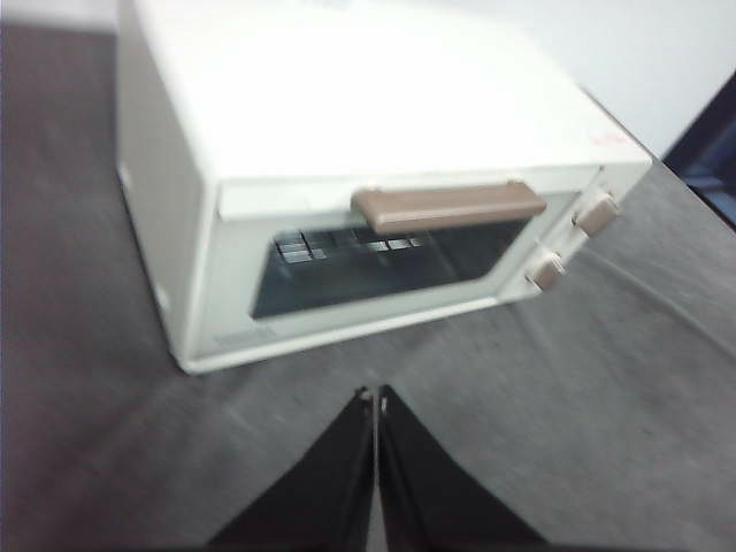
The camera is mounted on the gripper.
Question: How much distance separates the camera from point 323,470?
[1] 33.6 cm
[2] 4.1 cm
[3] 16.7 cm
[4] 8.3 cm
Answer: 4

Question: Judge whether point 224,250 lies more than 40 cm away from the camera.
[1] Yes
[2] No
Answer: 2

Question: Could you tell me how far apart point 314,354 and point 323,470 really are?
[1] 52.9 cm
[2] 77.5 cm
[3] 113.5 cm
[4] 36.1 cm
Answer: 4

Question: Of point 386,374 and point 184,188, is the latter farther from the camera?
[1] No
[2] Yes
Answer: 1

